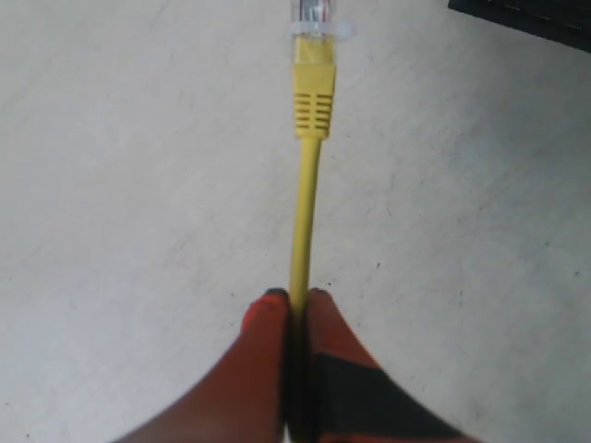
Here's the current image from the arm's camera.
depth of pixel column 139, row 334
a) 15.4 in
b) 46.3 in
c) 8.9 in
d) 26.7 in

c)

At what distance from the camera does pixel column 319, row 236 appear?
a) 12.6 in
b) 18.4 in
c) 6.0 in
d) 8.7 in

d)

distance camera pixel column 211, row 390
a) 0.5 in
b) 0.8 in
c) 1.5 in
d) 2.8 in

d)

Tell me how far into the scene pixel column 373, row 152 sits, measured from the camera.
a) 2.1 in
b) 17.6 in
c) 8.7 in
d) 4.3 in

c)

